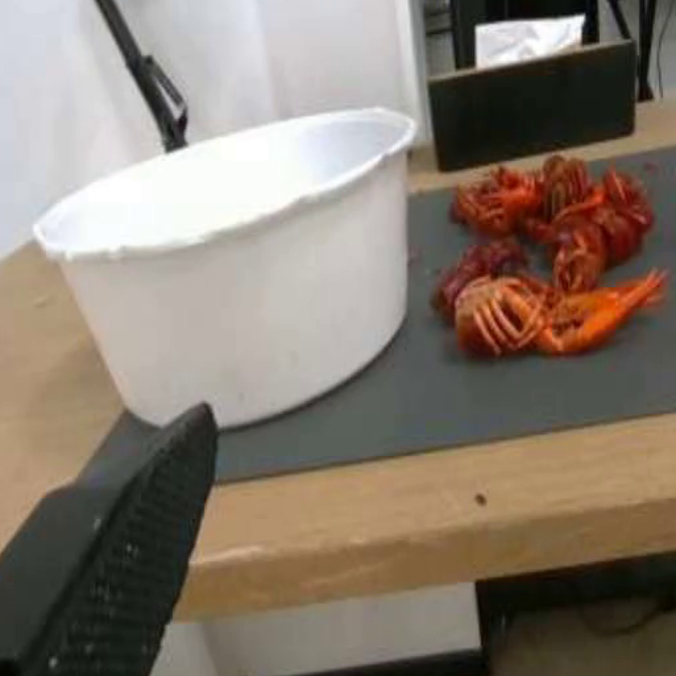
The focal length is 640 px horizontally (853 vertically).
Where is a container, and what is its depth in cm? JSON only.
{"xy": [235, 265], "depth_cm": 31.8}
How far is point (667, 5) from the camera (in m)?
2.795
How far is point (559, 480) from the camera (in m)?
0.288
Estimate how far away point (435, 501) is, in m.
0.294
